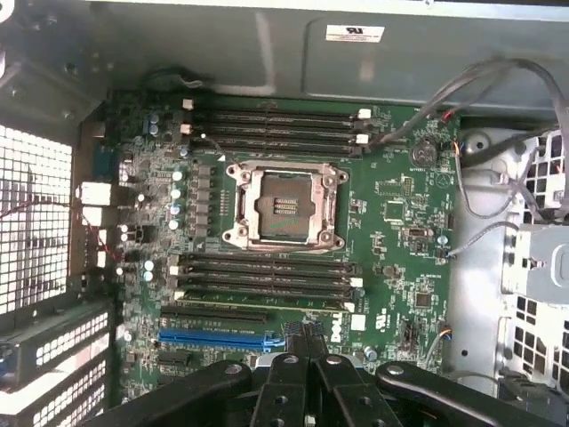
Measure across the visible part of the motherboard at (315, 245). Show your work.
Real span ≈ 28.5 cm
Edges: (116, 245), (450, 245)
Span in pixels = 450 - 116 = 334 px
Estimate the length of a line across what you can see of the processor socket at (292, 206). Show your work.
Real span ≈ 8.3 cm
Edges: (235, 204), (334, 209)
Span in pixels = √((334 - 235)² + (209 - 204)²) = 99 px
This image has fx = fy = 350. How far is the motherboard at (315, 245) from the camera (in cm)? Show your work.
Depth = focal length × real span / span in pixels = 350 × 28.5 / 334 = 29.9 cm
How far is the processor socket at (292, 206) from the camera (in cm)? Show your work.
Depth = focal length × real span / span in pixels = 350 × 8.3 / 99 = 29.3 cm
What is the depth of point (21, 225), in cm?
21.9
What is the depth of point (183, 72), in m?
0.264
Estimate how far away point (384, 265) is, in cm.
29.7
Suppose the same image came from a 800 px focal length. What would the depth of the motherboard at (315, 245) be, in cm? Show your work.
Depth = focal length × real span / span in pixels = 800 × 28.5 / 334 = 68.3 cm
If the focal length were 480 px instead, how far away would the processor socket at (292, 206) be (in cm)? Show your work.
Depth = focal length × real span / span in pixels = 480 × 8.3 / 99 = 40.2 cm
